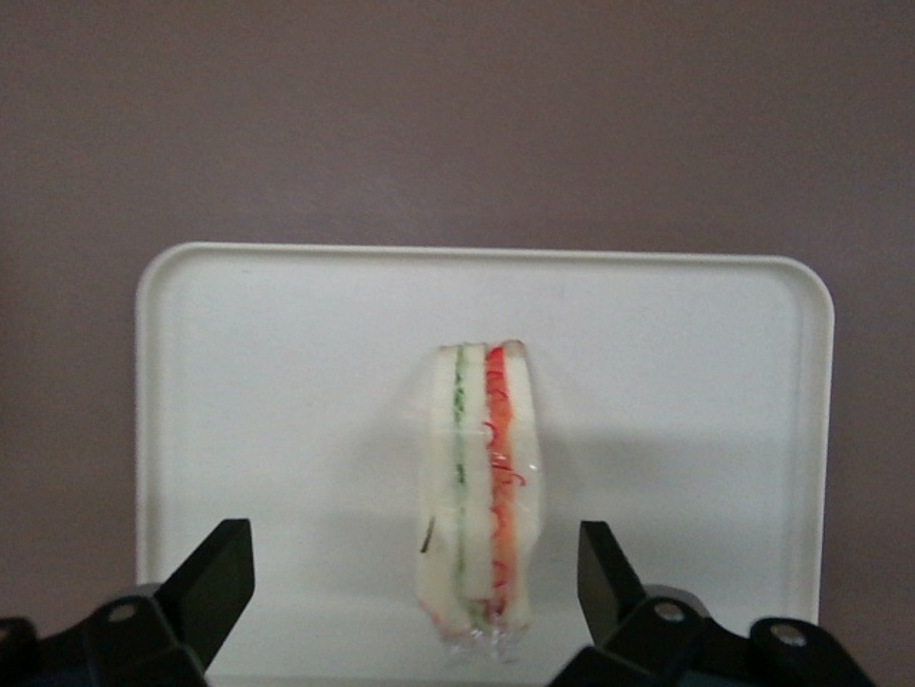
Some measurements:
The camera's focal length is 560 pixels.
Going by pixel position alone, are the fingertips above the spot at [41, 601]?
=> Yes.
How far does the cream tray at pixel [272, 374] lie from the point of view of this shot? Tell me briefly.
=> Close to 313 mm.
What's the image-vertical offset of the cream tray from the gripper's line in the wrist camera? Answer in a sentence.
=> The cream tray is 14 mm up.
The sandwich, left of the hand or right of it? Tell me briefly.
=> Right, I think.
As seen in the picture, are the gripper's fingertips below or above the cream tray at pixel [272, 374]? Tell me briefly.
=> In the picture, the gripper's fingertips are below the cream tray at pixel [272, 374].
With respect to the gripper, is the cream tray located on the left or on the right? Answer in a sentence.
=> That's left.
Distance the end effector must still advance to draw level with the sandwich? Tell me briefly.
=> Roughly 59 mm ahead of the tips.
